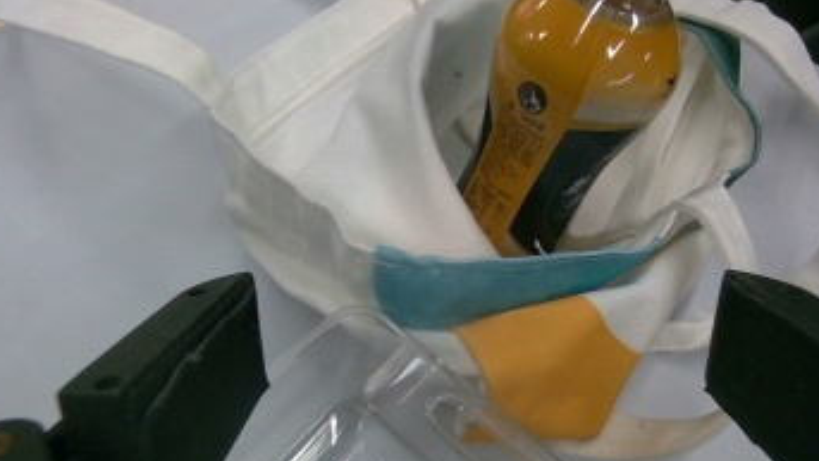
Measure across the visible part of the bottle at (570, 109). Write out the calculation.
True size ≈ 4.9 cm
Edges: (491, 88), (639, 128)
Apparent size = √((639 - 491)² + (128 - 88)²) = 153 px
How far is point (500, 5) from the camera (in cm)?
23.5
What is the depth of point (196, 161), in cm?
26.2
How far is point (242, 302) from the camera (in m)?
0.087
